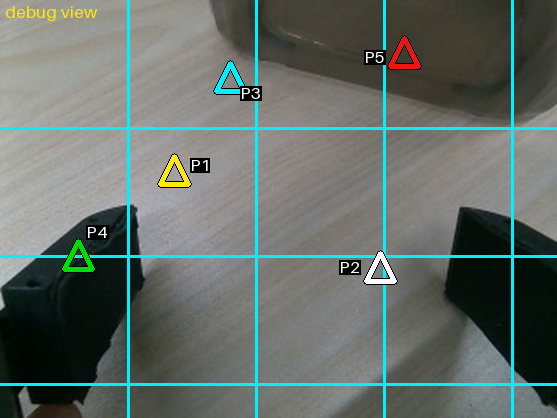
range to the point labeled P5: 14 cm
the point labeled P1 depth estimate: 12 cm
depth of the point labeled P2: 11 cm
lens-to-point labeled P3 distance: 14 cm
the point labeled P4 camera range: 7 cm
